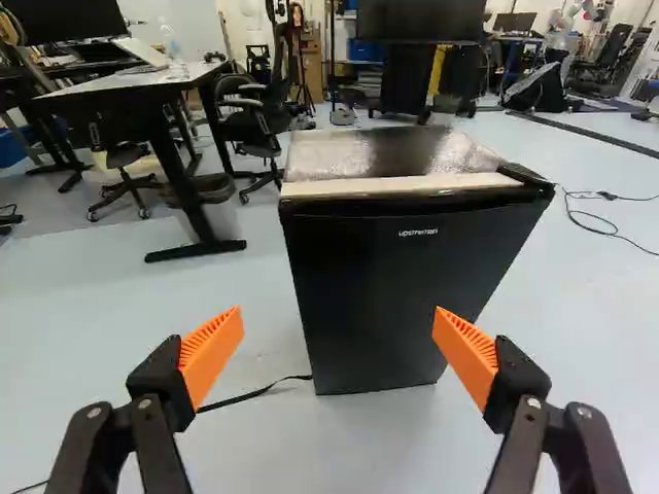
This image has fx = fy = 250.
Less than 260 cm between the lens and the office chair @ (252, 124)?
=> Yes.
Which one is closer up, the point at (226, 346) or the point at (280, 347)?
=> It looks like the point at (226, 346) is nearer.
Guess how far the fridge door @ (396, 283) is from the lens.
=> Approximately 51.6 cm.
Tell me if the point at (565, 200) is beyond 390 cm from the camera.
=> No.
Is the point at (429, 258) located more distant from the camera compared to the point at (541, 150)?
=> No.
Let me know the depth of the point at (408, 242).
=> Looks like 44.4 cm.
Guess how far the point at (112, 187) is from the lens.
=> 196.9 cm.
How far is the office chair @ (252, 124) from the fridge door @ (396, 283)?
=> Estimated: 152.0 cm.
